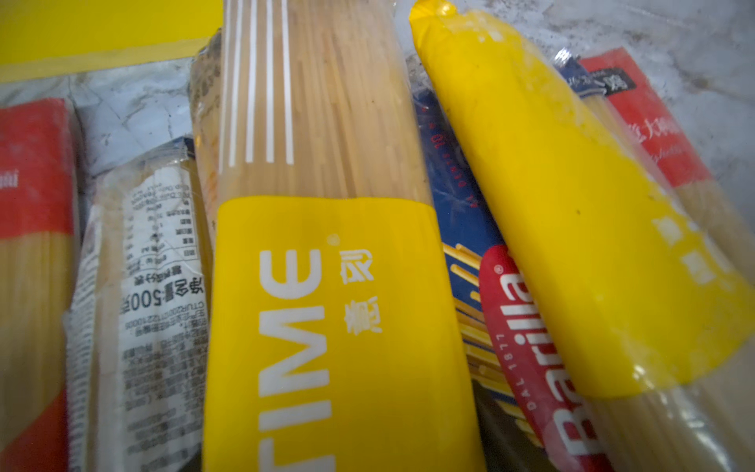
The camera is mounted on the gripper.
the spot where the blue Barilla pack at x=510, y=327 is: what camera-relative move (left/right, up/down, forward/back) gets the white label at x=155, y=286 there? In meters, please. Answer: Right by 0.150 m; down by 0.009 m; back by 0.030 m
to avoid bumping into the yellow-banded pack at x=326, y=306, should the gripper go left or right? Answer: Right
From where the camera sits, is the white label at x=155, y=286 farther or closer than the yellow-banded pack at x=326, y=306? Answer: Farther
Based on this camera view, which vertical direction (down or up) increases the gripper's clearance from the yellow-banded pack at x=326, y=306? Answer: Down
